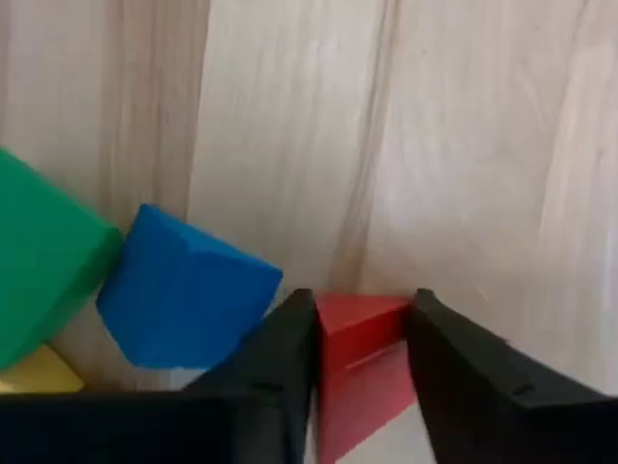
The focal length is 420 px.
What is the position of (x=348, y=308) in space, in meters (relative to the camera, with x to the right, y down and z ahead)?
(0.009, 0.017, 0.094)

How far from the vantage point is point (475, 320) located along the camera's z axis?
0.352ft

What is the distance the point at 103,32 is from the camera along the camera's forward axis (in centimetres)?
9.4

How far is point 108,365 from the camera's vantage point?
4.11 inches

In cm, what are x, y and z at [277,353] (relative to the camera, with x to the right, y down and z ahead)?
(-0.5, 2.0, 7.0)

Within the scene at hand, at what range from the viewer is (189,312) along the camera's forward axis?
86mm

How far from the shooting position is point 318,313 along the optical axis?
91 millimetres

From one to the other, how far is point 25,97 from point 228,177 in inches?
1.89

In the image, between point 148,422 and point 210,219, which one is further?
point 210,219

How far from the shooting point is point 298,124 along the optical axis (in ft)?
0.32

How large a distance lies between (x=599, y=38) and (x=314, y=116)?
0.07 m

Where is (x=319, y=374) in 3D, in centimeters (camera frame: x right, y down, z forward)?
(0.2, 3.0, 8.7)

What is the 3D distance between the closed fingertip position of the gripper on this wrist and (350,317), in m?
0.02

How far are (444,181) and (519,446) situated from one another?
0.06m

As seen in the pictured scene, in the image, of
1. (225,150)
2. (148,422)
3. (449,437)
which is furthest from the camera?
(225,150)

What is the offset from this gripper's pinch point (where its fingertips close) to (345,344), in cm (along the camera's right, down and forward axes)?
(-0.7, 0.4, -2.4)

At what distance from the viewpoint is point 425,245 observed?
10.4 cm

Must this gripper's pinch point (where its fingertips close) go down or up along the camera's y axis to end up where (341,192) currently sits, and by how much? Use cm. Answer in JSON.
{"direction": "up", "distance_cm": 2.9}

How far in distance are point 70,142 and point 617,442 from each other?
11.0cm

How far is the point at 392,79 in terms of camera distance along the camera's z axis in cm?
9.9

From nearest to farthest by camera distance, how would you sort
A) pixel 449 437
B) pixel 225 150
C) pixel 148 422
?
pixel 148 422
pixel 449 437
pixel 225 150

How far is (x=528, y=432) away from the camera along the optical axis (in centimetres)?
5.3

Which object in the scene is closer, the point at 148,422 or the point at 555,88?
the point at 148,422

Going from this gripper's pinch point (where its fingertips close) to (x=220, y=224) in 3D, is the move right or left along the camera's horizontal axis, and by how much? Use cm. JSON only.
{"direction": "left", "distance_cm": 3.6}

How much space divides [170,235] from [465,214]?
0.07m

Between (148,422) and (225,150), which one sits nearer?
(148,422)

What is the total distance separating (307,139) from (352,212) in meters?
0.02
